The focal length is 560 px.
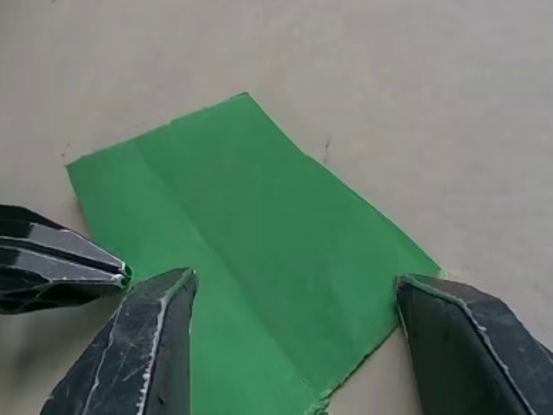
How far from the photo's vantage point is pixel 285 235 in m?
0.133

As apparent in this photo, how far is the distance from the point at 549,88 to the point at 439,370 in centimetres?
6.2

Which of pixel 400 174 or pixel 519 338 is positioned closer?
pixel 519 338

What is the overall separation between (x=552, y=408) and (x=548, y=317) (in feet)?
0.113

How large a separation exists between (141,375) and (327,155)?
0.083 meters

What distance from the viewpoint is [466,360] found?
2.89 inches

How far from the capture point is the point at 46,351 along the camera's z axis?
17.9cm

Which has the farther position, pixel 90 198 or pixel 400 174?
pixel 90 198

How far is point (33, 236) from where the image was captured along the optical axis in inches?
6.17

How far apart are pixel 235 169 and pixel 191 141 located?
25 mm

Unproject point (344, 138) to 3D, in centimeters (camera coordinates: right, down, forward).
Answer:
(1.6, -1.6, 13.5)

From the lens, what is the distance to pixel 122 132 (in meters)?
0.199

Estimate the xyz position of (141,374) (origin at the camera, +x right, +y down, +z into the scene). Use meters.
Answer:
(-0.016, 0.020, 0.066)

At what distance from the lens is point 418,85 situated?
12.9 cm

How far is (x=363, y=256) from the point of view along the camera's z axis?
0.117m

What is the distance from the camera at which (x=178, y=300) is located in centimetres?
8.3

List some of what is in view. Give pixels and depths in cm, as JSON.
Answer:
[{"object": "paper", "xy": [246, 239], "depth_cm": 14.0}]
